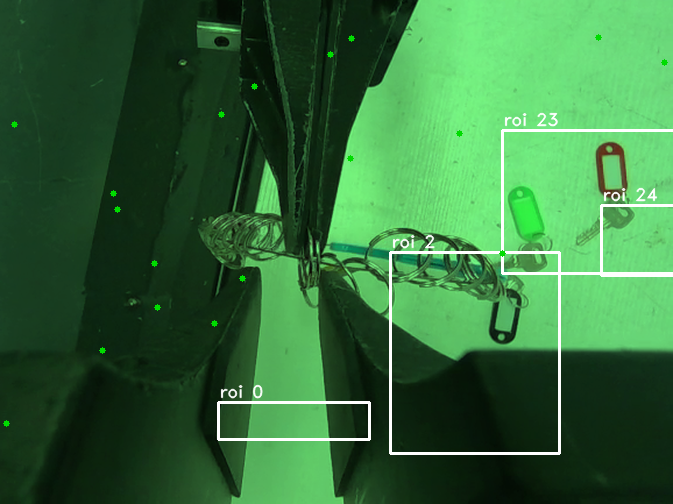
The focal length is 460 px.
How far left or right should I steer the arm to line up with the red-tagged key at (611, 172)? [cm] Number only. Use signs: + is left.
-27.6

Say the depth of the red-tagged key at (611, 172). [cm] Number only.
39.5

